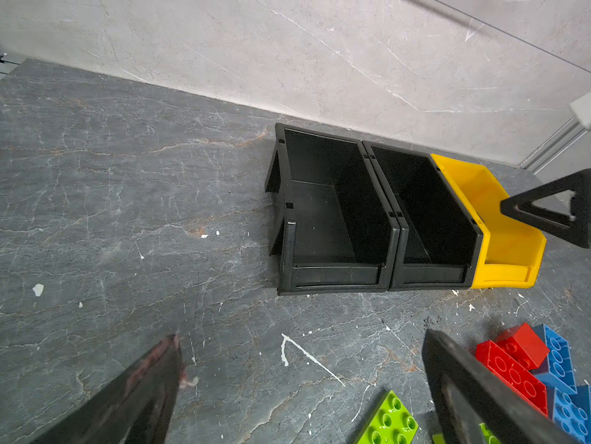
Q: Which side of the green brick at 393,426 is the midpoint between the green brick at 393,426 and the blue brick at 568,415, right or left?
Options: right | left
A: right
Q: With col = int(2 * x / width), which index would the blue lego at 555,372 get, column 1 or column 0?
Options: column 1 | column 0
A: column 1
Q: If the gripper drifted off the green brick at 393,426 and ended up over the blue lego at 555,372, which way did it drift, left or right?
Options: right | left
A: right
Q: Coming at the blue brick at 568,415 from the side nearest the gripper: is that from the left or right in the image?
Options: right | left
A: left
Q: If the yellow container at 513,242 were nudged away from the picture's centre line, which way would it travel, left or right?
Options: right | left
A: right
